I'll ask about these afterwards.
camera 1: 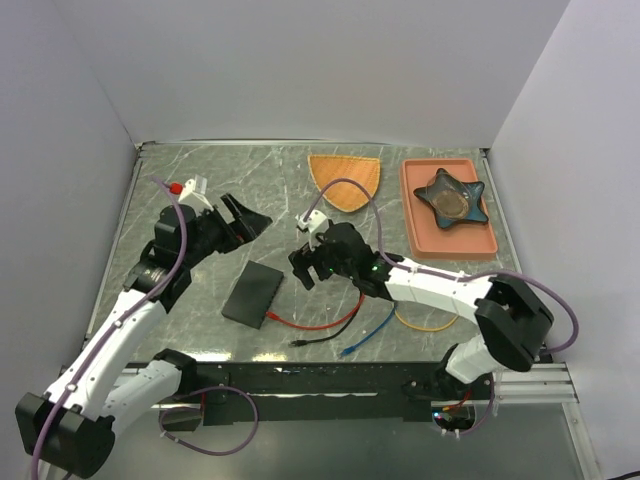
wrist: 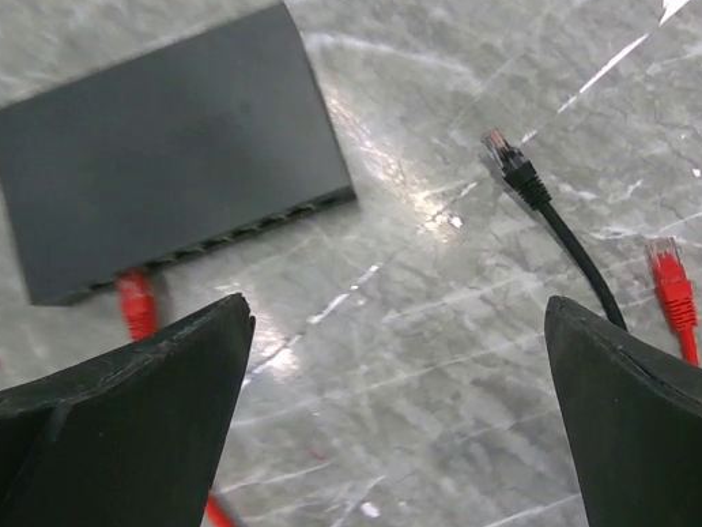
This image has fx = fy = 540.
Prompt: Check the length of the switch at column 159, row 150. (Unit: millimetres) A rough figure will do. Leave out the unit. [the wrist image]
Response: 161

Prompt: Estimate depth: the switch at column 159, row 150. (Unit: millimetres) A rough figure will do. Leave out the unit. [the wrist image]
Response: 251

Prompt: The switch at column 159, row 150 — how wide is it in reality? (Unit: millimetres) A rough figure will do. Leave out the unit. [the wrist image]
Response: 102

